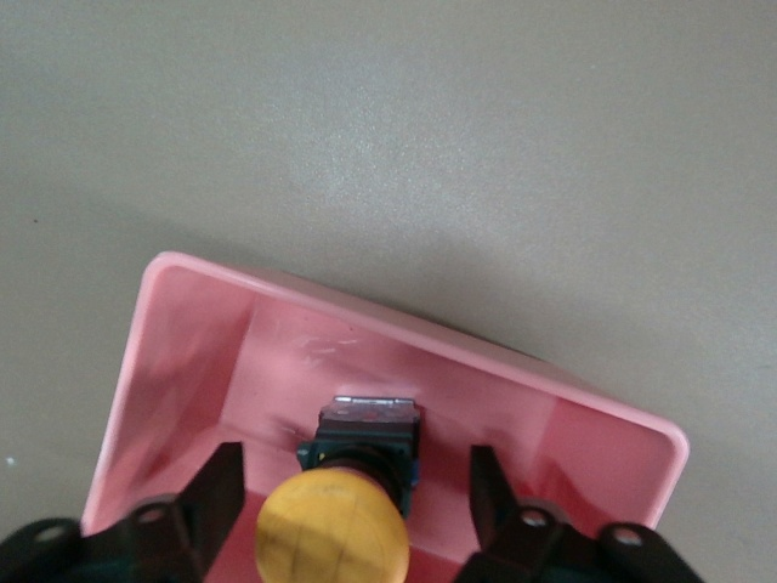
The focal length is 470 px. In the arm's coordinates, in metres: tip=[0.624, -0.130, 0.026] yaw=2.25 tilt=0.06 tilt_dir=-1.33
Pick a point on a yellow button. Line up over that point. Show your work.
Yellow button: pixel (336, 535)
Spot straight below the gripper: (360, 464)
Error right in the image ≈ 0.001 m
Error up in the image ≈ 0.007 m (as if seen from straight overhead; perspective puts the point's pixel below the landing spot)
Image right, in the arm's axes = (cos(yaw), sin(yaw)) = (cos(2.25), sin(2.25)) = (-0.628, 0.778)
Image up, in the arm's axes = (-sin(yaw), cos(yaw)) = (-0.778, -0.628)
Move = error right × image right + error up × image up = 0.001 × (-0.628, 0.778) + 0.007 × (-0.778, -0.628) = (-0.006, -0.004) m
New position = tip + move = (0.624, -0.130) + (-0.006, -0.004) = (0.618, -0.134) m
Length of the move = √((-0.006)² + (-0.004)²) = 0.007 m
Lined up to begin with (within 0.02 m)? 0.007 < 0.02, so yes
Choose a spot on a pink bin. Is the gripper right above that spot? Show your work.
Pink bin: pixel (182, 366)
Spot straight below the gripper: (360, 464)
Error right in the image ≈ -0.053 m
Error up in the image ≈ 0.040 m
Image right, in the arm's axes = (cos(yaw), sin(yaw)) = (cos(2.25), sin(2.25)) = (-0.628, 0.778)
Image up, in the arm's axes = (-sin(yaw), cos(yaw)) = (-0.778, -0.628)
Move = error right × image right + error up × image up = -0.053 × (-0.628, 0.778) + 0.040 × (-0.778, -0.628) = (0.002, -0.066) m
New position = tip + move = (0.624, -0.130) + (0.002, -0.066) = (0.626, -0.196) m
Length of the move = √(0.002² + (-0.066)²) = 0.066 m
Lined up (within 0.02 m)? 0.066 ≥ 0.02, so no
